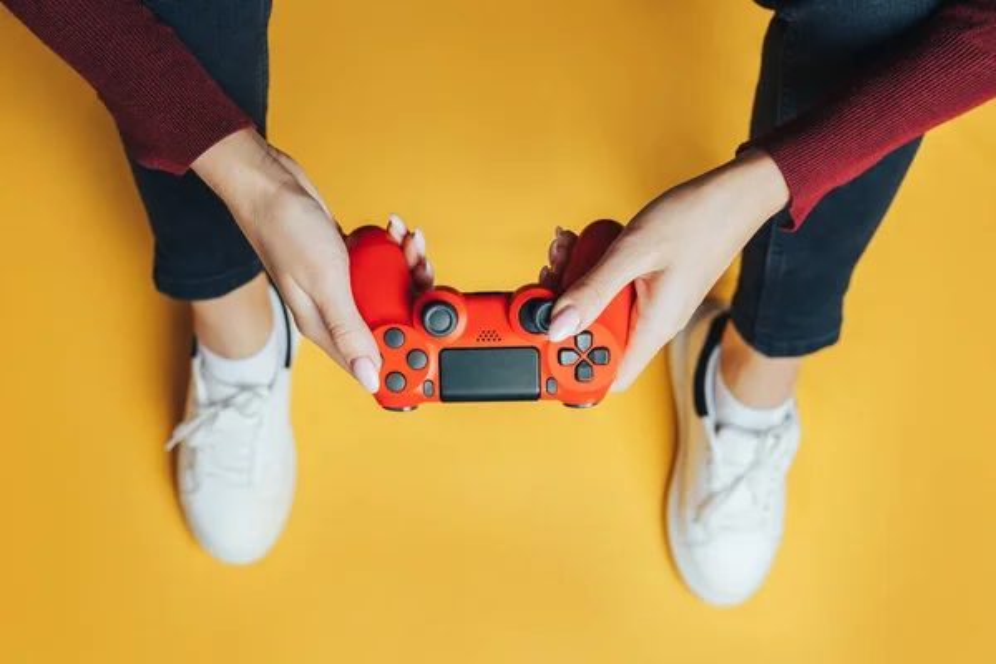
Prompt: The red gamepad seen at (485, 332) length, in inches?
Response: 6.1in, roughly.

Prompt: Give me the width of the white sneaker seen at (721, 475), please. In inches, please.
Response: 3.6in wide.

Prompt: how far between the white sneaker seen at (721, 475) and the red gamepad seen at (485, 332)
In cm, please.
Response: Roughly 33.6cm in a straight line.

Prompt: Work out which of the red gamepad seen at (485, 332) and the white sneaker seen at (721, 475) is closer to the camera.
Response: The closer one is the red gamepad.

